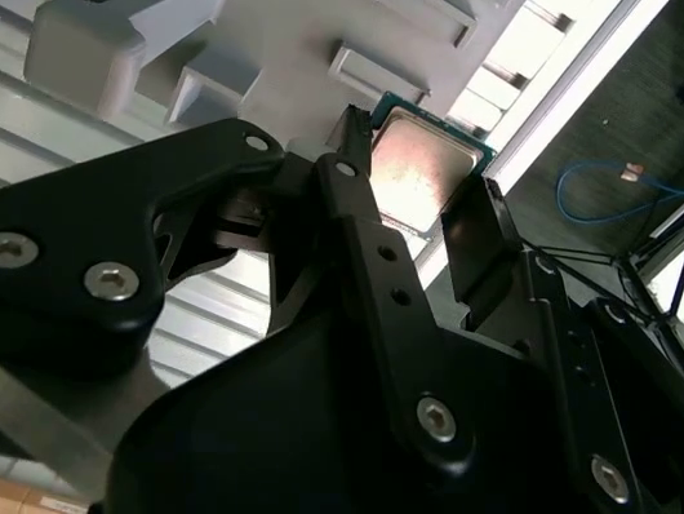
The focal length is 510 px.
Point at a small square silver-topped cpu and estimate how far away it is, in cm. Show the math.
Position in the image: (423, 164)
Endpoints: (388, 216), (440, 127)
Span in the image = √((440 - 388)² + (216 - 127)²) = 103 px
Real span ≈ 3.1 cm
Distance from the camera = focal length · real span / span in the image = 510 · 3.1 / 103 = 15.3 cm
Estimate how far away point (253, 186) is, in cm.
10.4
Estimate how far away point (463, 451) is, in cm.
6.2
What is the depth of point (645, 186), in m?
1.31
